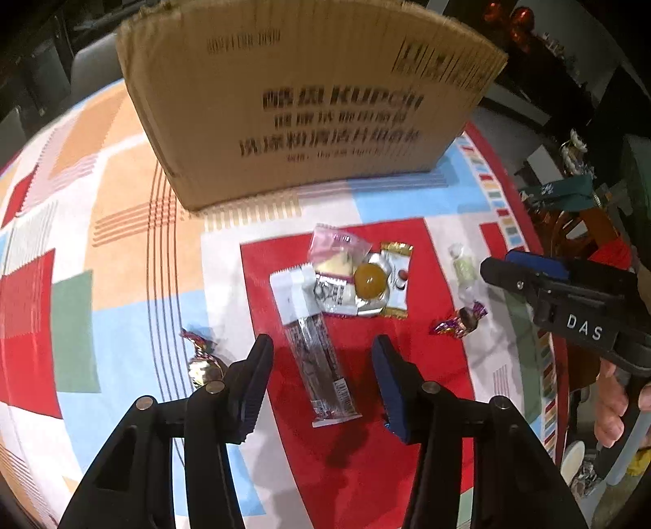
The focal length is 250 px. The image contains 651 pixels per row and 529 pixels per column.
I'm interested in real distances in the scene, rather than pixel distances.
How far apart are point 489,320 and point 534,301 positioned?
0.11 meters

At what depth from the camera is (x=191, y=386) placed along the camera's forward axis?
0.471 feet

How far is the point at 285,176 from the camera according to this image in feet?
0.58

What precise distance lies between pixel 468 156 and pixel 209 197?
302 millimetres

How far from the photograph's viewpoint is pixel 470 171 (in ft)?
0.81

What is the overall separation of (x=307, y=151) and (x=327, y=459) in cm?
21.5

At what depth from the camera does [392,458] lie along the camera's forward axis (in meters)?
0.15

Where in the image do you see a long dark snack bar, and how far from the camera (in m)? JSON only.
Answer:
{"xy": [313, 350], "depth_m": 0.149}

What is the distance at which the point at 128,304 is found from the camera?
15.0 cm

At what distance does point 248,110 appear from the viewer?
0.355ft

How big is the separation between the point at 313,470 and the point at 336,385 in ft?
0.23

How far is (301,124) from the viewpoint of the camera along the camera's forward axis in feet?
0.43

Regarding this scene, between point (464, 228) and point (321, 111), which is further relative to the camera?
point (464, 228)

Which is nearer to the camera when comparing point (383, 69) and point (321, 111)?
point (383, 69)

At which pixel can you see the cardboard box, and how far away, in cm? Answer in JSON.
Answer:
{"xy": [309, 94], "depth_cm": 11.0}

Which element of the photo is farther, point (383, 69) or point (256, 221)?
point (256, 221)

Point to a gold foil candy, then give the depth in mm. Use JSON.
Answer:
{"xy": [202, 366], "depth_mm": 134}

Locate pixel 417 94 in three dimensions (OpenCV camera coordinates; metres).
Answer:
(0.061, -0.117, 0.121)

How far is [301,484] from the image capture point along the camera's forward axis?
133 millimetres

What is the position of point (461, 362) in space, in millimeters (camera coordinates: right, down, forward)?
(115, 72, 177)
